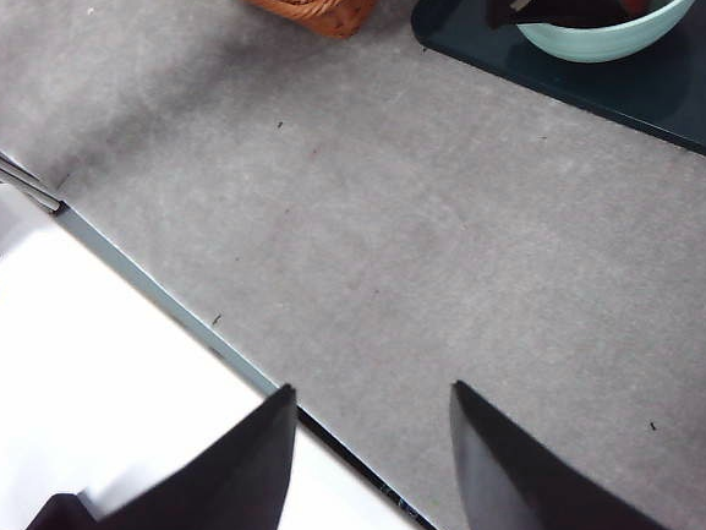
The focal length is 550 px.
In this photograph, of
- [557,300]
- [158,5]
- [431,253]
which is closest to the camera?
[557,300]

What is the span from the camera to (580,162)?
33.1 cm

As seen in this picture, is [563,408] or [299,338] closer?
[563,408]

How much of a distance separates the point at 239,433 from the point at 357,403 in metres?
0.238

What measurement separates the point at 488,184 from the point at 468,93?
73 millimetres

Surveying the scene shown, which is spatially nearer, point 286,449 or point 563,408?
point 286,449

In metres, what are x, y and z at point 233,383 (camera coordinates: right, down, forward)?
(-0.079, 0.078, 0.365)

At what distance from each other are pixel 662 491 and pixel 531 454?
22.3 centimetres

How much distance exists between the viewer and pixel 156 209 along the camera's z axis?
443 mm

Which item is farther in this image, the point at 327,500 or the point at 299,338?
the point at 299,338

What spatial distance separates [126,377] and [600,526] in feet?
1.248

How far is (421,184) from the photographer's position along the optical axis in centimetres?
36.5

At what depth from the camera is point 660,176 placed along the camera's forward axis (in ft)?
1.022

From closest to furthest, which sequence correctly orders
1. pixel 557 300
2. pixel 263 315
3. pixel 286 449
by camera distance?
pixel 286 449, pixel 557 300, pixel 263 315

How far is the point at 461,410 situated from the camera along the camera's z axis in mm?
105

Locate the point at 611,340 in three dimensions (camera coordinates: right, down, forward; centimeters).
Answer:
(13.8, 4.0, 29.1)

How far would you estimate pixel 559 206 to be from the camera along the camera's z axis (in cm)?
32.6

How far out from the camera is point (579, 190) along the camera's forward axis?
1.069 ft

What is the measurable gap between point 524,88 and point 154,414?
0.328m

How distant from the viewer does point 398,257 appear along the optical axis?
35.2cm

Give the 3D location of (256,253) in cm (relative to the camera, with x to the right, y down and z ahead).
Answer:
(-6.9, -0.8, 39.4)

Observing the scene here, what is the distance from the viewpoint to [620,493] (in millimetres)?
265

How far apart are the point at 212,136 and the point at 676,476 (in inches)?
15.24
